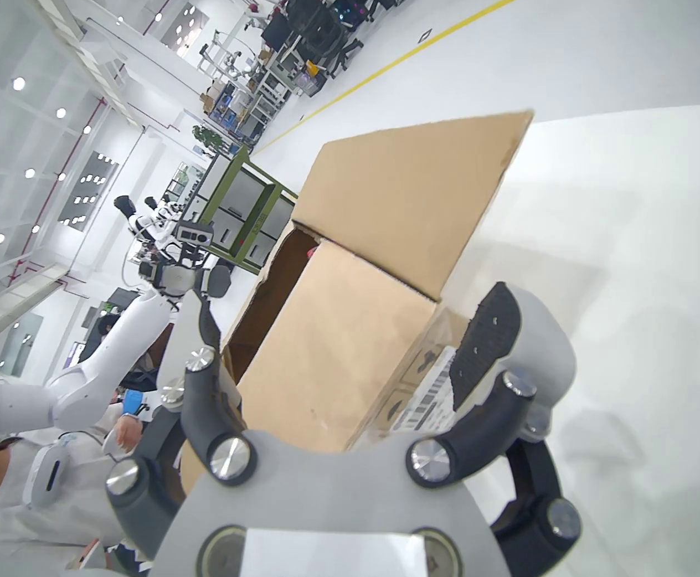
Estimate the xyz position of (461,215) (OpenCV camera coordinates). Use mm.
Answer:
(63, -42, 150)

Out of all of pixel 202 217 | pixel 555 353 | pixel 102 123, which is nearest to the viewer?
pixel 555 353

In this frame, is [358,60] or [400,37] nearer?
[400,37]

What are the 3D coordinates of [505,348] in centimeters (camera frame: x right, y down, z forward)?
(4.3, 1.7, 7.4)

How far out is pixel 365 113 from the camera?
237.4 centimetres

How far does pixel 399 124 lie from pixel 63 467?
2.352m

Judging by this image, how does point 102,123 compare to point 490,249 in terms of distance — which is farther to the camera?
point 102,123

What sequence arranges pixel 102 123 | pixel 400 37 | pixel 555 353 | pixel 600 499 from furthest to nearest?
pixel 102 123 → pixel 400 37 → pixel 600 499 → pixel 555 353

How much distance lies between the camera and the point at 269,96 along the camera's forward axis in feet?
16.467

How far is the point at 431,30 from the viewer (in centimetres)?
201.4

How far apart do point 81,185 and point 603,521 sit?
759.8 centimetres

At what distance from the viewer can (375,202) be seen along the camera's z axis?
0.719 ft

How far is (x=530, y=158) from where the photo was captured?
1.035 feet

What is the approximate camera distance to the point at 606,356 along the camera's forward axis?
0.208 metres

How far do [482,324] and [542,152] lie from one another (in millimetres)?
337

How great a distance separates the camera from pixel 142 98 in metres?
4.905

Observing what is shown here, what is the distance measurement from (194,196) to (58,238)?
5.520m

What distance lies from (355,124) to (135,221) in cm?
241.4

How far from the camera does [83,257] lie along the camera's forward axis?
15.764 feet

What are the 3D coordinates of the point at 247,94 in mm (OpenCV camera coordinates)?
(-2073, -3898, 4949)

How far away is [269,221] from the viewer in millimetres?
1999

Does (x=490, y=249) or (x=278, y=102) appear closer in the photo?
(x=490, y=249)

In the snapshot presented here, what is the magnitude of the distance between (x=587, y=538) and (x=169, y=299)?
66.2 centimetres
